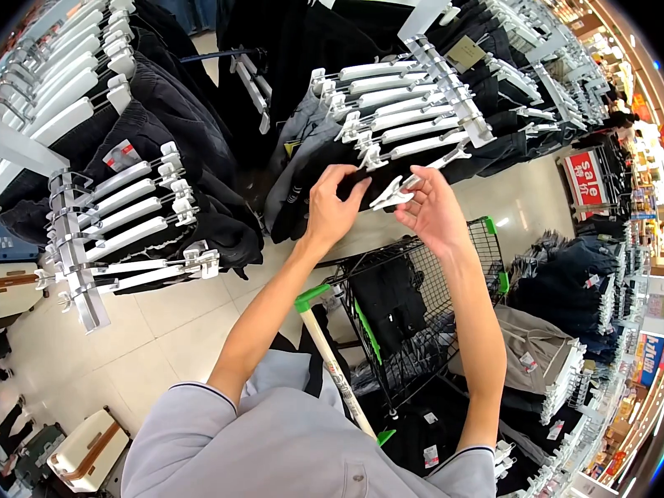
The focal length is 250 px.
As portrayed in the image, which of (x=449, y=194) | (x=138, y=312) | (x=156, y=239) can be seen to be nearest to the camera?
(x=449, y=194)

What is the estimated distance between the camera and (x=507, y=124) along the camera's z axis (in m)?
0.545

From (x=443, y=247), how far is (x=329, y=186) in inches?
7.30

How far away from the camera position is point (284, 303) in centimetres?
38.1

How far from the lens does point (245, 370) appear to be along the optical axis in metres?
0.348

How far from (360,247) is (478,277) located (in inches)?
51.33

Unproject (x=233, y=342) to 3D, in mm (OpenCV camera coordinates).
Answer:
(-154, 144, 356)

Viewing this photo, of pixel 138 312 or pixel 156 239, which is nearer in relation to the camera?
pixel 156 239

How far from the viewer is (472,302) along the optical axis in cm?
30.4

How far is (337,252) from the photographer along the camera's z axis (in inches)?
60.22

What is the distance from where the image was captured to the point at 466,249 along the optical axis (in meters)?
0.296

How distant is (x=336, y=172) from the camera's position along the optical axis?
14.81 inches

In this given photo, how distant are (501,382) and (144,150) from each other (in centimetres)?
64.8

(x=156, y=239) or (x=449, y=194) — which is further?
(x=156, y=239)

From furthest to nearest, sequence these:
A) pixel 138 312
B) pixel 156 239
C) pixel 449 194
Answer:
pixel 138 312, pixel 156 239, pixel 449 194

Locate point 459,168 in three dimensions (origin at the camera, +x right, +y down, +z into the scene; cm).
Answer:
(44.6, -28.6, 77.9)

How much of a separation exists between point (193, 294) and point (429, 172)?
4.731 feet

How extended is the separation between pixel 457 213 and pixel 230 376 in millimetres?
372

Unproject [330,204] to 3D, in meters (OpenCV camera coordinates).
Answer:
(-0.001, -0.066, 0.370)

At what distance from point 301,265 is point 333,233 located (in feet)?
0.227

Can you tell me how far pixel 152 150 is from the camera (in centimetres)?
28.4

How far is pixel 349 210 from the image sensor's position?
0.382 m
